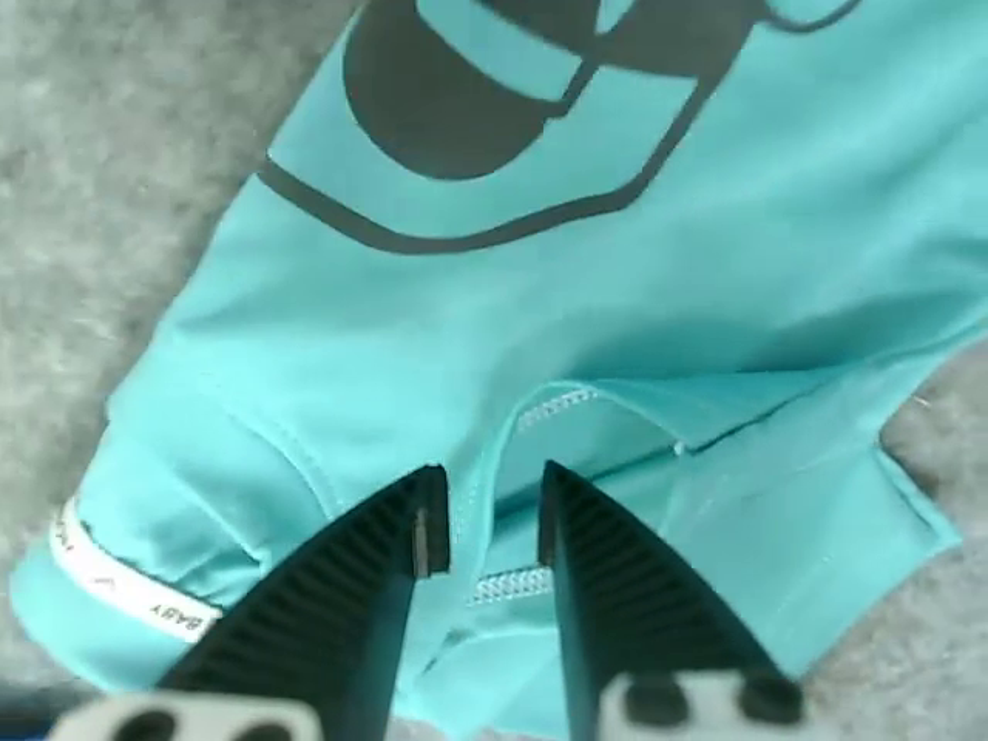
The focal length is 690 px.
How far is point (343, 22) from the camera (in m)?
0.122
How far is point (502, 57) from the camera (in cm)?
12.6
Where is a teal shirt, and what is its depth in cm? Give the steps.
Location: (618, 309)
Edge pixels: (133, 369), (934, 369)
Size in pixels = 934 − 133 = 801 px
Real size ≈ 17.3 cm
Distance from the camera = focal length × real size / size in pixels = 690 × 17.3 / 801 = 14.9 cm
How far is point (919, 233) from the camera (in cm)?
14.9
